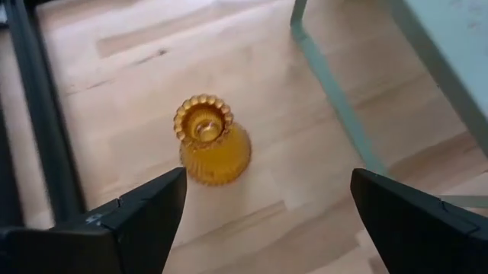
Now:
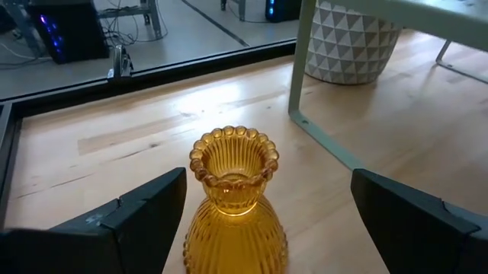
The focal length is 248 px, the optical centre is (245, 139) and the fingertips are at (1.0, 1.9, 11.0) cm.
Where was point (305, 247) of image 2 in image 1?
[269, 157]
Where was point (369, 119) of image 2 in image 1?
[367, 40]
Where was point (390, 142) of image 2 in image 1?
[375, 70]
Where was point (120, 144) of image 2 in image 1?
[134, 48]
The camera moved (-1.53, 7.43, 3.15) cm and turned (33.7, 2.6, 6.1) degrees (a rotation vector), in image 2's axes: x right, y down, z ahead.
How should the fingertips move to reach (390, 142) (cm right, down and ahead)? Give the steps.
In image 1: (375, 70)
Lens distortion: small
Without the rotation = (375, 70) rotated by (-33.7, -2.6, -6.1) degrees = (361, 207)
Parallax in y = 207 - 142 = 65 px
Pixels from centre = 207 - 139 = 68 px
Depth = (focal length · move down - pixels from centre · move ahead) / parallax = (248 · 7.43 - 68 · 3.15) / 65 = (1842.64 - 214.2) / 65 = 1628.44 / 65 = 25.1 cm
Right of the camera ≈ 14.8 cm
Down from the camera ≈ 0.4 cm
Offset = (right, down, depth) - fingertips = (14.8, 0.4, 25.1) - (1.0, 1.9, 11.0) = (13.8, -1.5, 14.1) cm
Between the fingers? no
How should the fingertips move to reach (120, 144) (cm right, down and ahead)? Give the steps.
In image 1: (134, 48)
Lens distortion: small
Without the rotation = (134, 48) rotated by (-33.7, -2.6, -6.1) degrees = (121, 211)
Parallax in y = 211 - 144 = 67 px
Pixels from centre = 211 - 139 = 72 px
Depth = (focal length · move down - pixels from centre · move ahead) / parallax = (248 · 7.43 - 72 · 3.15) / 67 = (1842.64 - 226.8) / 67 = 1615.84 / 67 = 24.1 cm
Right of the camera ≈ -12.3 cm
Down from the camera ≈ 0.6 cm
Offset = (right, down, depth) - fingertips = (-12.3, 0.6, 24.1) - (1.0, 1.9, 11.0) = (-13.3, -1.3, 13.1) cm
Between the fingers? no
